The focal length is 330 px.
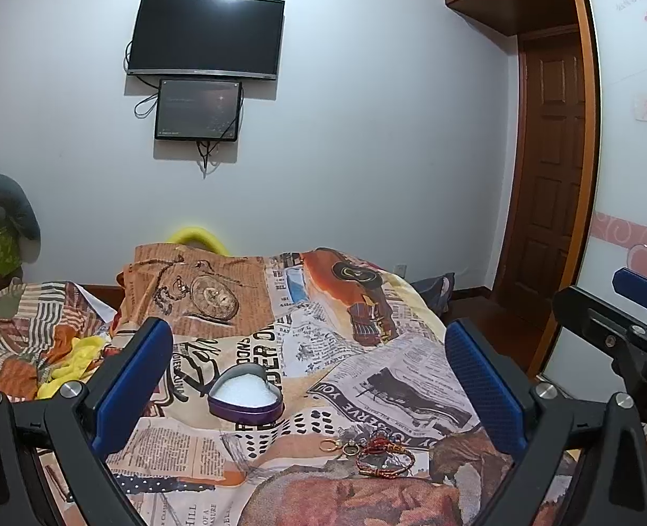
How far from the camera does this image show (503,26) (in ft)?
5.22

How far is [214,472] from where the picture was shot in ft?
0.98

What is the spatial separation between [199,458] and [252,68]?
151.4 cm

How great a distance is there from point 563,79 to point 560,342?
63.63 inches

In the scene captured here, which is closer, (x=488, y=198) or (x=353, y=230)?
(x=353, y=230)

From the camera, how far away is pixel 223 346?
585 millimetres

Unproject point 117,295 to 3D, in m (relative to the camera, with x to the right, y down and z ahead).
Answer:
(-0.679, 0.125, 0.923)

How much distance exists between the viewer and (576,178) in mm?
1482

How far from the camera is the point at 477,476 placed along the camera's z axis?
262 mm

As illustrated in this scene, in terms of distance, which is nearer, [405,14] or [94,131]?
[94,131]

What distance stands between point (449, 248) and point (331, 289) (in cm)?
145.8

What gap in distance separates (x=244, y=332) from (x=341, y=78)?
1.40 meters

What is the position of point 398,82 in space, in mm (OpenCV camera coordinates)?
(444, -1012, 1615)

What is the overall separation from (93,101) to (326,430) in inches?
65.84

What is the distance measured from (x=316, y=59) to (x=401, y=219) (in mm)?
1039

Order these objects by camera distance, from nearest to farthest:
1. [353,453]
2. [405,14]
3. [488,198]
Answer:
[353,453]
[405,14]
[488,198]

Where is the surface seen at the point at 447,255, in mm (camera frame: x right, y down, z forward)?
(848, -41, 2125)

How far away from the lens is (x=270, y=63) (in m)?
1.31

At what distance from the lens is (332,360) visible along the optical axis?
519 mm

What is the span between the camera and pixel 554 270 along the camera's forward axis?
1694 millimetres

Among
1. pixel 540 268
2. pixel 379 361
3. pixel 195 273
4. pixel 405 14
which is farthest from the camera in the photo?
pixel 540 268

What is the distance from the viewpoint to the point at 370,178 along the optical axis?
5.748ft
